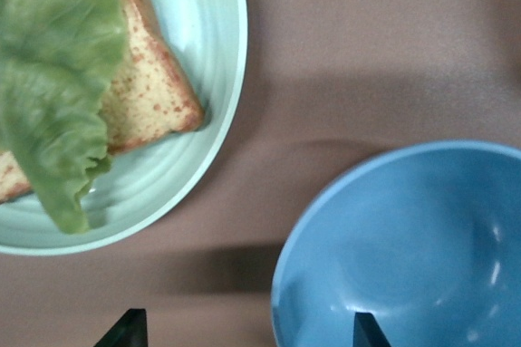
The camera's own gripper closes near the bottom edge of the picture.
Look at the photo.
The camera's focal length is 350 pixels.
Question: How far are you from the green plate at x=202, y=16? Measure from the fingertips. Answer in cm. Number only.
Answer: 14.6

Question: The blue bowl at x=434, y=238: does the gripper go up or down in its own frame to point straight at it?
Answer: up

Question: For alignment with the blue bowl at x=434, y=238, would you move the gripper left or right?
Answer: right

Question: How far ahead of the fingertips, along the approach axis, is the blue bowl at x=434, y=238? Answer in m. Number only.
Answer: 0.027

